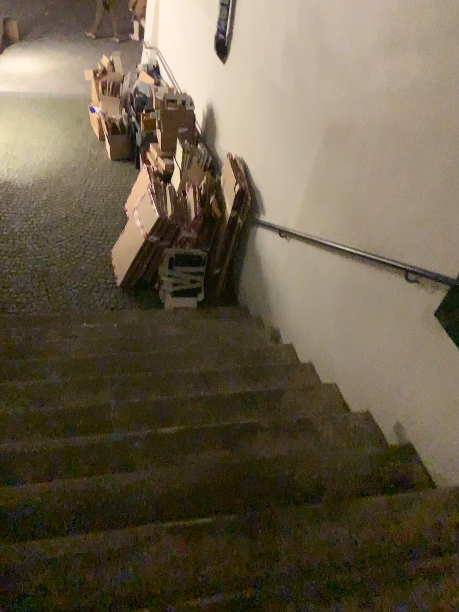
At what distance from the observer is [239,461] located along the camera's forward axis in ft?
7.59

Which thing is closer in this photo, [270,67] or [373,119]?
[373,119]

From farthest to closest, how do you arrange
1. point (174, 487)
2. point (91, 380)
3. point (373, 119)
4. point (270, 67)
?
1. point (270, 67)
2. point (91, 380)
3. point (373, 119)
4. point (174, 487)

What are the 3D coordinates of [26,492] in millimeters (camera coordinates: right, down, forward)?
(-789, 752, 1981)

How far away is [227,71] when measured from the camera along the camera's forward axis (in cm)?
469

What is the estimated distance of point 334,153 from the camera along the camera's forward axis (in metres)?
2.95

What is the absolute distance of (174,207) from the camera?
473 cm

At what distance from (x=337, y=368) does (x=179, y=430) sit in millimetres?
1049

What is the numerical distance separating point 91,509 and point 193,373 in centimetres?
143

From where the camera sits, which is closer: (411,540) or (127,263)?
(411,540)

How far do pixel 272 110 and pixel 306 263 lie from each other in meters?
1.21

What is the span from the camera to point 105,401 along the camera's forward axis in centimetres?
287

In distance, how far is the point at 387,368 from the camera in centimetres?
255

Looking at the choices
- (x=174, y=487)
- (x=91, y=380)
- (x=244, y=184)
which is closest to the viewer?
(x=174, y=487)

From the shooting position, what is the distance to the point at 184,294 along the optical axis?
185 inches

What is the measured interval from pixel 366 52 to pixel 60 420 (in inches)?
96.3

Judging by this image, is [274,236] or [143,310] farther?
[143,310]

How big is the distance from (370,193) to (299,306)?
3.73ft

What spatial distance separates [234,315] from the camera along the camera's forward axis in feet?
15.1

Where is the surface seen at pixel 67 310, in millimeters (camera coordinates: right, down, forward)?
(-1406, 98, 4418)

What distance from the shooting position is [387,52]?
2387 millimetres

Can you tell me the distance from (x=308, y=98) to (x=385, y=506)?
7.87 feet

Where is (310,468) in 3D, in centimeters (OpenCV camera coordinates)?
(37, 75, 227)
